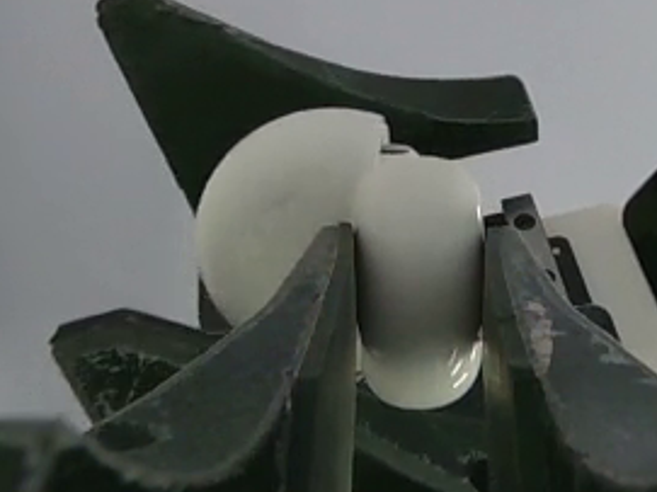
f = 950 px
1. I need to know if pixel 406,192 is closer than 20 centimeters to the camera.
yes
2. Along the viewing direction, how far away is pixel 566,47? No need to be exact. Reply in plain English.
It's roughly 75 centimeters from the lens.
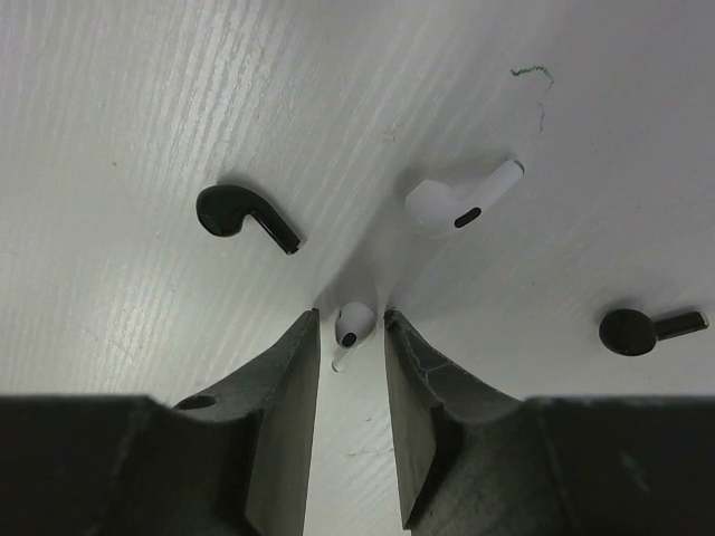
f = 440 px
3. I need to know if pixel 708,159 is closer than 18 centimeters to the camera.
yes
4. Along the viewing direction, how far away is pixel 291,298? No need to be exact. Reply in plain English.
It's roughly 15 centimeters from the lens.
